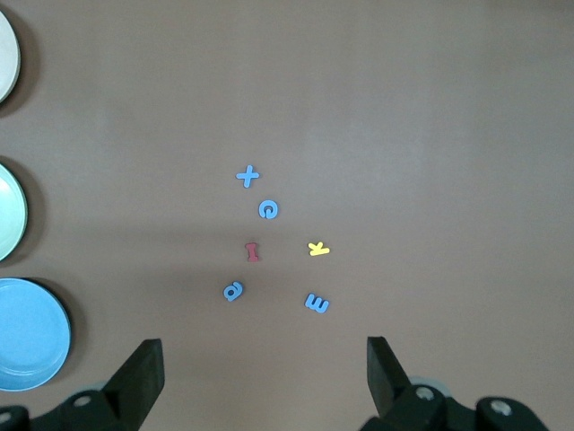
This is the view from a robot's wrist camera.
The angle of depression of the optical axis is 86 degrees.
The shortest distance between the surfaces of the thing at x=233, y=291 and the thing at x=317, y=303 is 0.11 m.
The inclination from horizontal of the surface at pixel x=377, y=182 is 0 degrees.
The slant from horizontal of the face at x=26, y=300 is 1 degree.
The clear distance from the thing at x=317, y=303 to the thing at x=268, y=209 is 0.14 m.
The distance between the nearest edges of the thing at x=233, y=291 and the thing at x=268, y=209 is 0.12 m.
